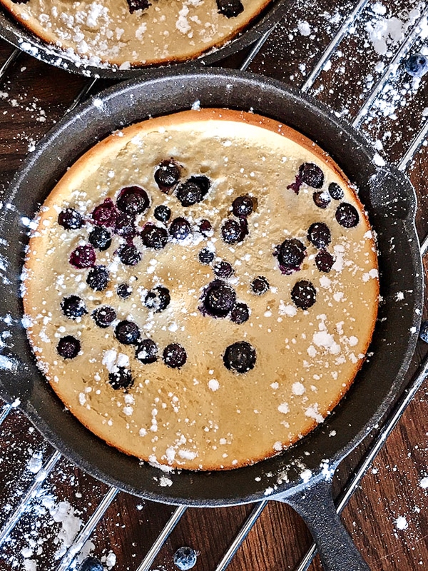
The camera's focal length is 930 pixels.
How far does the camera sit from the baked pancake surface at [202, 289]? That's 40.1 centimeters.
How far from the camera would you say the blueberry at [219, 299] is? It's 39.7 centimeters away.
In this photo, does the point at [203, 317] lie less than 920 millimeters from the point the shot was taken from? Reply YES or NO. YES.
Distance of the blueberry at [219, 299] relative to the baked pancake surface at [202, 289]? Approximately 0.9 centimeters.
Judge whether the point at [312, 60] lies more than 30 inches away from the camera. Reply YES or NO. NO.
